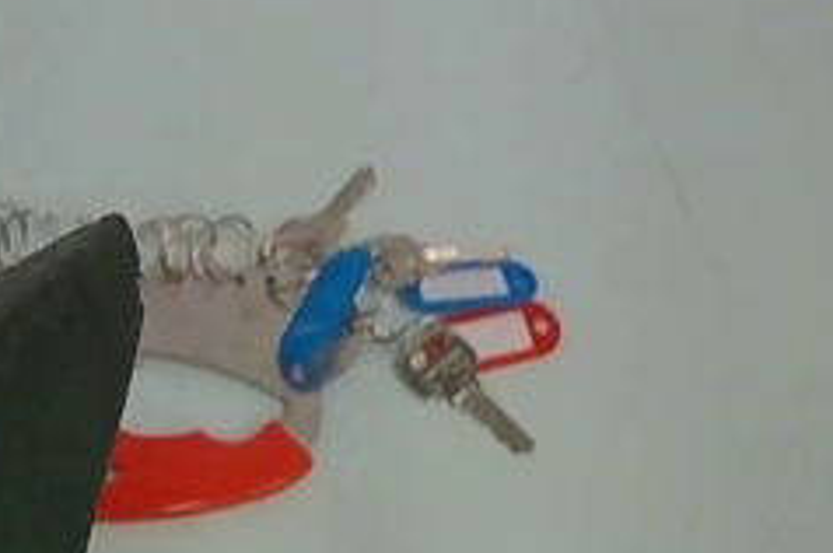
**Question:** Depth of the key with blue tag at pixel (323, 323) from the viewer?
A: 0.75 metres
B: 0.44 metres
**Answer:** B

